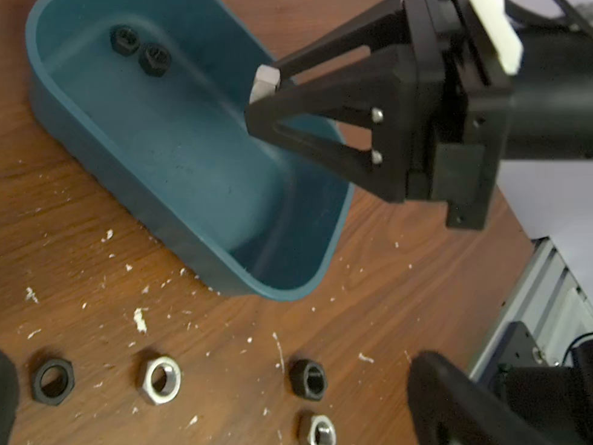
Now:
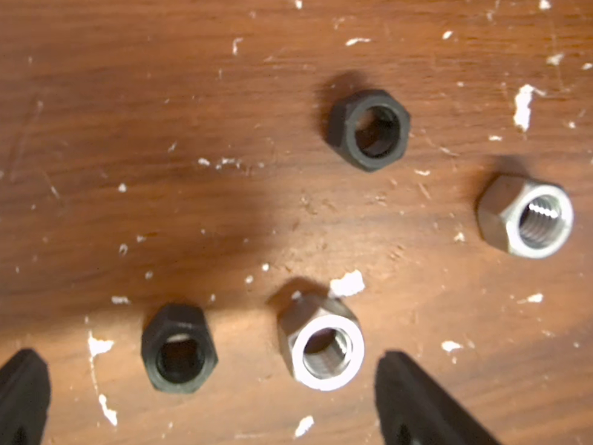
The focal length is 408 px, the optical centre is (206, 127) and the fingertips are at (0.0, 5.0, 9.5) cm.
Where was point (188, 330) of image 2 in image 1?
out of view
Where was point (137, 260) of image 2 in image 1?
out of view
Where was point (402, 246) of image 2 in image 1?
[101, 436]
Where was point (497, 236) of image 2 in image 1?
[150, 399]
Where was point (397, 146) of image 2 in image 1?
[69, 383]
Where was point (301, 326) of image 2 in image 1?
out of view
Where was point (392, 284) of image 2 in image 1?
out of view
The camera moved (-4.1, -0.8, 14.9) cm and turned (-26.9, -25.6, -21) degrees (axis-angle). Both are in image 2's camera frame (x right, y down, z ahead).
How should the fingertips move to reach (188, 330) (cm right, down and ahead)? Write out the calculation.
Same point in image 1: out of view, so can't triangulate
Estimated depth ≈ 11.8 cm
Right of the camera ≈ -0.5 cm
Down from the camera ≈ 5.5 cm
Offset = (right, down, depth) − fingertips = (-0.5, 5.5, 11.8) − (0.0, 5.0, 9.5) = (-0.5, 0.5, 2.3) cm
Between the fingers? no
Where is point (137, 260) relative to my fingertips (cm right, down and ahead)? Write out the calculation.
Same point in image 1: out of view, so can't triangulate
Estimated depth ≈ 12.4 cm
Right of the camera ≈ -2.1 cm
Down from the camera ≈ 3.7 cm
Offset = (right, down, depth) − fingertips = (-2.1, 3.7, 12.4) − (0.0, 5.0, 9.5) = (-2.1, -1.3, 2.9) cm
Between the fingers? no
